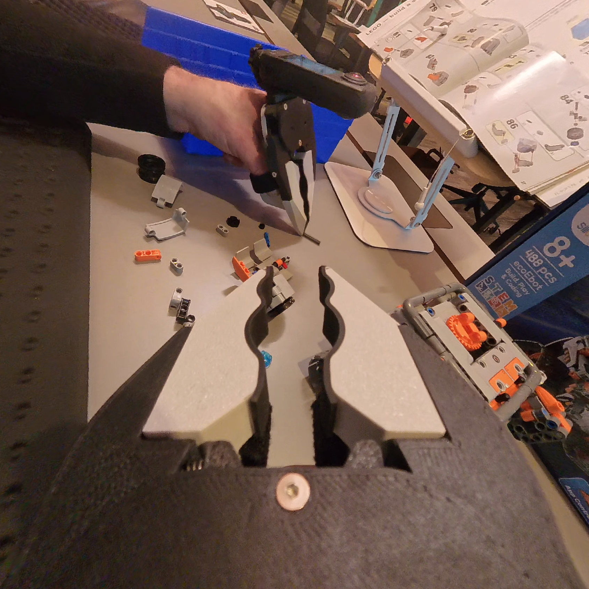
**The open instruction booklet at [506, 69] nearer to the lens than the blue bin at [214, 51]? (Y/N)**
Y

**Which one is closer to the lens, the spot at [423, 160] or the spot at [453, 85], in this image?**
The spot at [453, 85] is nearer the lens.

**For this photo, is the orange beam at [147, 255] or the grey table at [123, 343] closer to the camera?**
Should be the grey table.

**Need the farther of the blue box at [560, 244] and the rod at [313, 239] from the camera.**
I'd go with the rod.

